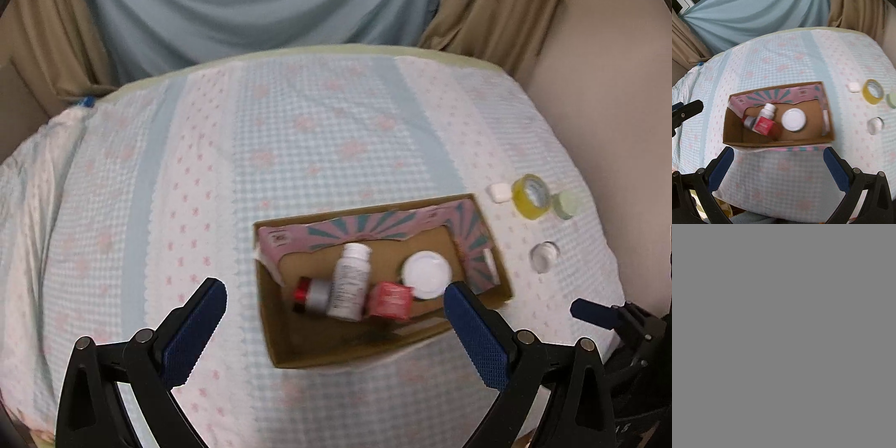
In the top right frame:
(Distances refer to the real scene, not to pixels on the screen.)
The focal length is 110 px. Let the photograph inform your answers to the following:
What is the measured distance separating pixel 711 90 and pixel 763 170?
1.780 feet

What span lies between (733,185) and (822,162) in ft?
1.108

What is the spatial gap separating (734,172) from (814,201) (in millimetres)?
305

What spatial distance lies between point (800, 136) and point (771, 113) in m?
0.123

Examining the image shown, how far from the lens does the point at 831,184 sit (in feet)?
0.798

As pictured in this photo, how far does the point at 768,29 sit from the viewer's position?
756 mm

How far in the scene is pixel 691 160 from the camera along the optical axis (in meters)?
0.385

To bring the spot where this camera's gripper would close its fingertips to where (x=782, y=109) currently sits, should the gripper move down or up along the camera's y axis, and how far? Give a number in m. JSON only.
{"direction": "up", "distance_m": 0.052}

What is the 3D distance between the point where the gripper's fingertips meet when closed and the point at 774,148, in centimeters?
13.1

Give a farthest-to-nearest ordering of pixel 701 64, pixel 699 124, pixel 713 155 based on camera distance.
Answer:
1. pixel 701 64
2. pixel 699 124
3. pixel 713 155

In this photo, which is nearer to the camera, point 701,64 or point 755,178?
point 755,178

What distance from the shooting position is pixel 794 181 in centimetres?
27.4

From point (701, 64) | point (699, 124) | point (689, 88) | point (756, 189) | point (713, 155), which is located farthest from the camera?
point (701, 64)

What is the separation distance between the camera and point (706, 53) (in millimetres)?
783

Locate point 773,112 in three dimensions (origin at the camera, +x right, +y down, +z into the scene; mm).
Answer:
(-37, 1, 362)

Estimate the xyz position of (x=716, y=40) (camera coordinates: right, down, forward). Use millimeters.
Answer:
(-686, -766, 740)

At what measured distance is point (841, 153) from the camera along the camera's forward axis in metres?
0.277

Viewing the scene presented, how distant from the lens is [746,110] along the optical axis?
1.336 feet

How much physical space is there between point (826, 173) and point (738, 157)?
1.023 ft

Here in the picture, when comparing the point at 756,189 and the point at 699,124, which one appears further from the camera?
the point at 699,124

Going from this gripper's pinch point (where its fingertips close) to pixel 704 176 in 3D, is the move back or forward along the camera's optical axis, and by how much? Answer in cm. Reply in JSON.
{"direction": "back", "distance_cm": 7.3}

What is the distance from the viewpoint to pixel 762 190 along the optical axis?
278mm

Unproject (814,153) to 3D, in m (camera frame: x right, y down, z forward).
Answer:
(0.095, 0.124, 0.298)

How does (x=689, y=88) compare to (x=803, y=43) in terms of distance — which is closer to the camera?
(x=803, y=43)

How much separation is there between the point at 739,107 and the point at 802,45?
1.446ft

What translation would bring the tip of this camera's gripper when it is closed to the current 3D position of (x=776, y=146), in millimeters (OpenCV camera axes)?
(-11, 38, 115)

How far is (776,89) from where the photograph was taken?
30.6 centimetres
